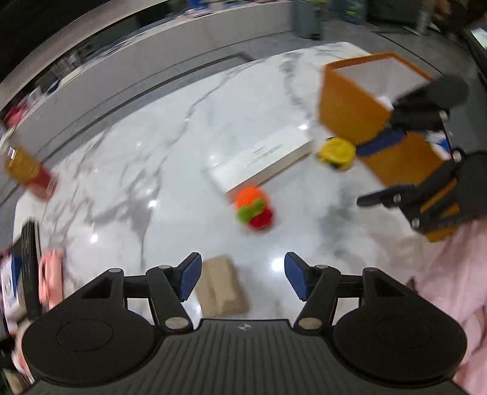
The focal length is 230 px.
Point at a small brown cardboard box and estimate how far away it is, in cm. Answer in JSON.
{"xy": [222, 287], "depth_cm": 21.3}
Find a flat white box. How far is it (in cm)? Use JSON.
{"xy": [262, 159], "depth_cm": 32.0}
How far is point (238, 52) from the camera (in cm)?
141.0
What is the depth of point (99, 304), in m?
0.062
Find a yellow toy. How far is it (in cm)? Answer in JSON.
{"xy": [336, 152], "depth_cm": 32.4}
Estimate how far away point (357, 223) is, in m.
0.289
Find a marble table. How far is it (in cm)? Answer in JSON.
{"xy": [146, 158], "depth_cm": 39.3}
